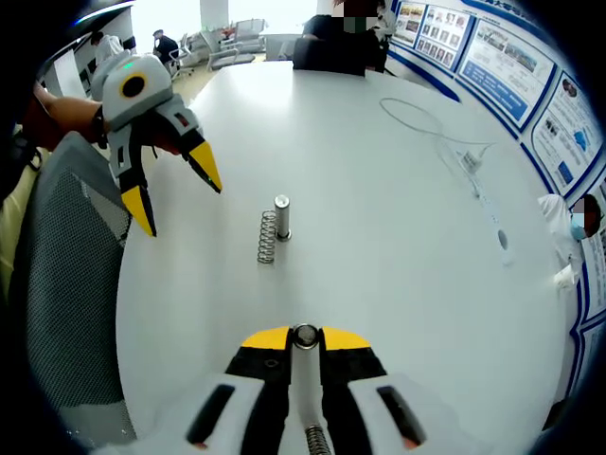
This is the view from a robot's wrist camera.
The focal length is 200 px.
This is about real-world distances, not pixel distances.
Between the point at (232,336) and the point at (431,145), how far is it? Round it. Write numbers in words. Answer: Forty-five centimetres.
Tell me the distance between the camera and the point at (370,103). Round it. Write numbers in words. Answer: Thirty-seven centimetres.
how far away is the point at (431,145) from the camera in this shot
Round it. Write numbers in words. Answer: Thirty-two centimetres.
